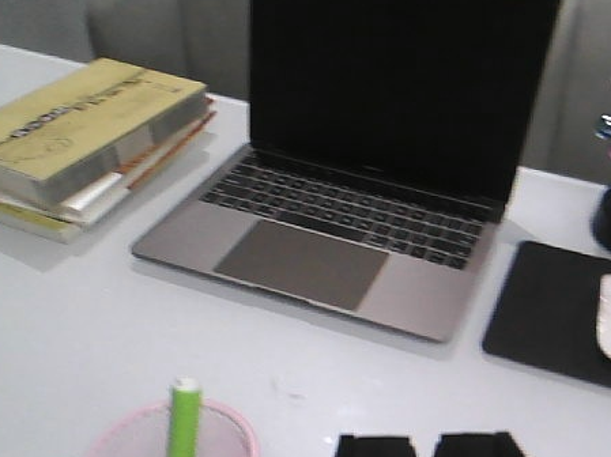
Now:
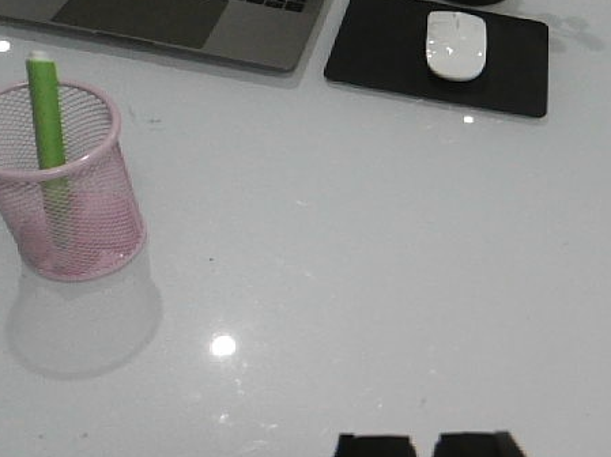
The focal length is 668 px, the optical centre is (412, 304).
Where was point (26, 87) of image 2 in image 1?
[166, 410]
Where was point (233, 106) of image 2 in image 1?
[381, 381]
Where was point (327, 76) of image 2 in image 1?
[485, 349]
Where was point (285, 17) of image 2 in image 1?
[445, 275]
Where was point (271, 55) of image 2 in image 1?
[427, 321]
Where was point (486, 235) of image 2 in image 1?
out of view
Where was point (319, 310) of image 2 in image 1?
out of view
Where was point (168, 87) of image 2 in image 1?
[316, 353]
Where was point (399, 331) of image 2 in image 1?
out of view
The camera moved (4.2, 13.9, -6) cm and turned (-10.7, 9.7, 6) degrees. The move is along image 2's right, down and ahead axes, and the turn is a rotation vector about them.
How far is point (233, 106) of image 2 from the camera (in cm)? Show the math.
Same point in image 1: (381, 381)
Lens distortion: small
Corrected for the turn = (381, 381) rotated by (10.7, -9.7, -6) degrees = (268, 265)
Shift in y = 265 - 106 = 159 px
Pixels from centre = 265 - 304 = -39 px
Depth = (focal length · move down - pixels from centre · move ahead) / shift = (668 · 13.9 - (-39) · (-6)) / 159 = (9285.2 - 234) / 159 = 9051.2 / 159 = 56.9 cm
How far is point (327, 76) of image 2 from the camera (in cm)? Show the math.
Same point in image 1: (485, 349)
Lens distortion: small
Corrected for the turn = (485, 349) rotated by (10.7, -9.7, -6) degrees = (369, 222)
Shift in y = 222 - 76 = 146 px
Pixels from centre = 222 - 304 = -82 px
Depth = (focal length · move down - pixels from centre · move ahead) / shift = (668 · 13.9 - (-82) · (-6)) / 146 = (9285.2 - 492) / 146 = 8793.2 / 146 = 60.2 cm
